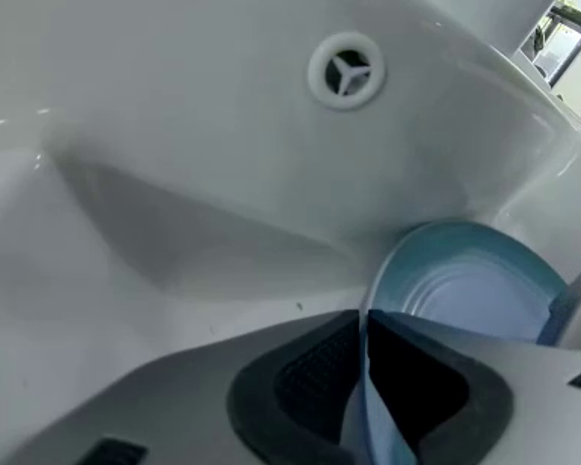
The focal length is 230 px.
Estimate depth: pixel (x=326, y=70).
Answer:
6.1 cm.
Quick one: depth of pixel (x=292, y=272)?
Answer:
I'd estimate 13.5 cm.
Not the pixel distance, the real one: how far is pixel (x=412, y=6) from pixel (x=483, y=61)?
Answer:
It's about 6.4 cm.
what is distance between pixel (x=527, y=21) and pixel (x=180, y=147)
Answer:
It comes to 17.4 cm.
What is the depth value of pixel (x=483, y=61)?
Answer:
6.7 cm.
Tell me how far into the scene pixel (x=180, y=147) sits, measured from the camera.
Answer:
7.3 cm.
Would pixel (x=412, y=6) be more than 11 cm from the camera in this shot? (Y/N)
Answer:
N.
